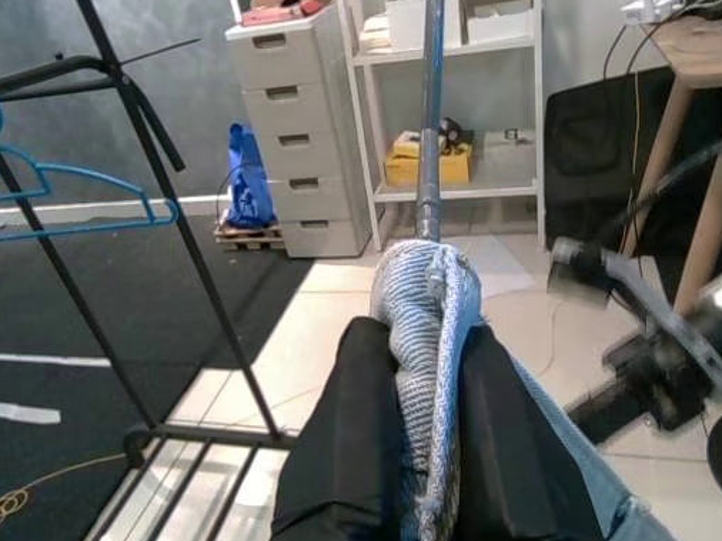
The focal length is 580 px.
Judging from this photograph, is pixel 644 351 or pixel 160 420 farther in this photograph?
pixel 160 420

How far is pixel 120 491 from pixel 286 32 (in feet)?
3.630

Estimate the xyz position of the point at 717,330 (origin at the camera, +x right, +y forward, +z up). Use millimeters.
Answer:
(217, 347, -36)

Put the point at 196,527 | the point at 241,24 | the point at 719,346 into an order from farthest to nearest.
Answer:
the point at 241,24 > the point at 196,527 > the point at 719,346

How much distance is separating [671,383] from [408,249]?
31.5 cm

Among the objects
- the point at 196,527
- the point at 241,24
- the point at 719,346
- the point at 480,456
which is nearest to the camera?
the point at 480,456

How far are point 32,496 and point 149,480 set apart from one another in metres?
0.241

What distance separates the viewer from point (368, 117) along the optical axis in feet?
5.721

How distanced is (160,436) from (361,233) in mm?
899

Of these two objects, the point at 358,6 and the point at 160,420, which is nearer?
the point at 160,420

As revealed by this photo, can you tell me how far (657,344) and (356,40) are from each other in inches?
54.49

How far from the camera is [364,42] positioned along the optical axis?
1.565 m

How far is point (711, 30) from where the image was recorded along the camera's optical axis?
98.4cm

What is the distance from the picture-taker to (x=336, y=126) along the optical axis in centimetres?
157.5

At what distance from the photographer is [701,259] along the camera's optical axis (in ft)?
3.301

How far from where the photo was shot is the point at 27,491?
3.880 ft

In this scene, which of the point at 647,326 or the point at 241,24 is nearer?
the point at 647,326

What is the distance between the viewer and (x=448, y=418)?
0.075 meters

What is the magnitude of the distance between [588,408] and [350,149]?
1394 millimetres

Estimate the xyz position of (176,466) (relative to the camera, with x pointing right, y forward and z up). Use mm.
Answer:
(-377, 1184, -399)

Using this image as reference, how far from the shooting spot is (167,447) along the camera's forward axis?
1.230m

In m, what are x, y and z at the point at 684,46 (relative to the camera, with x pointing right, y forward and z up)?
(0.539, 0.945, 0.374)

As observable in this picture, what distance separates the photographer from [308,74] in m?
1.484
